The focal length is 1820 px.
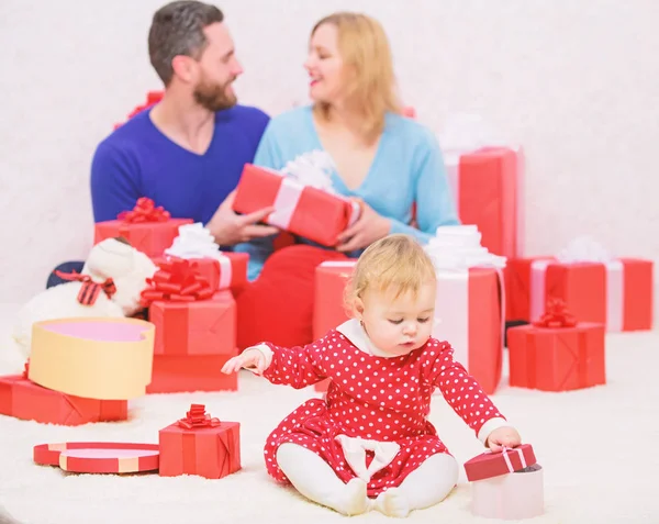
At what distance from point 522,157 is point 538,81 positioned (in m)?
0.24

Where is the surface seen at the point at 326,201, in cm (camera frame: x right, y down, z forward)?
(-1, -14, 419)

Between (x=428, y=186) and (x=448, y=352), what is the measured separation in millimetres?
1926

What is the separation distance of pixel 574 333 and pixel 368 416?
126cm

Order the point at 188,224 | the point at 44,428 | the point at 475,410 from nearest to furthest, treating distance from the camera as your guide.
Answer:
the point at 475,410 → the point at 44,428 → the point at 188,224

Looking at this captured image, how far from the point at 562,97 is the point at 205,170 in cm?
116

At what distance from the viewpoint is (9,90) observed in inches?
219

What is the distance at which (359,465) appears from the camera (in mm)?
2567

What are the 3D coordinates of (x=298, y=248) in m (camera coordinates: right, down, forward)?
(-0.07, -0.03, 4.26)

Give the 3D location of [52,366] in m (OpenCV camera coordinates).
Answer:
(-0.50, 0.19, 3.26)

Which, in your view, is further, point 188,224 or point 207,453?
point 188,224

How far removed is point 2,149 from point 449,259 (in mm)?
2227

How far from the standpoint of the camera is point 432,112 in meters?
5.46

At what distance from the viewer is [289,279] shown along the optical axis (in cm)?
419

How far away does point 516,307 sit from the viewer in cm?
490

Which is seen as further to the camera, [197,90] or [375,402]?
[197,90]

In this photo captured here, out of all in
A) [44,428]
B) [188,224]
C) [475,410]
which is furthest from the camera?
[188,224]

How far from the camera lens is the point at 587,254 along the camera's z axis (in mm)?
4814

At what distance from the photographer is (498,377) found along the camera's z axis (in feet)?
12.6

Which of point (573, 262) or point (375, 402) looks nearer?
point (375, 402)

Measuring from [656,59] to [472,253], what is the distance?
1.63m

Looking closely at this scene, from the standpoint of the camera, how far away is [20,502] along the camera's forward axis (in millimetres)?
2523

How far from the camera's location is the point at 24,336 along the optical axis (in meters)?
3.76
